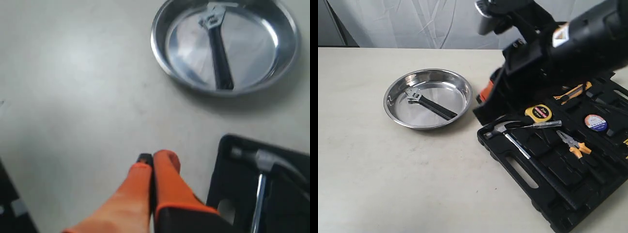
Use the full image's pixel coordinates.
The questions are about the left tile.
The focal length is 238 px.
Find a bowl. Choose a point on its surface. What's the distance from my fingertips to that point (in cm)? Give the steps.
Where the fingertips would meet: pixel (153, 170), depth ≈ 12.0 cm
Bowl: pixel (252, 43), depth ≈ 40.4 cm
Ahead = object depth - fingertip depth = 40.4 - 12.0 = 28.4 cm
Right of the fingertips ≈ 16.5 cm
Down from the fingertips ≈ -13.7 cm
Straight-line distance = sqrt(ahead^2 + right^2 + down^2) = sqrt(28.4^2 + 16.5^2 + (-13.7)^2) = 35.6 cm
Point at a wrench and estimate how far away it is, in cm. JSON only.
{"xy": [219, 46], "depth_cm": 40.4}
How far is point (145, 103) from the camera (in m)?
0.393
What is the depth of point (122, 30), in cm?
45.5
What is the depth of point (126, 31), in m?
0.454
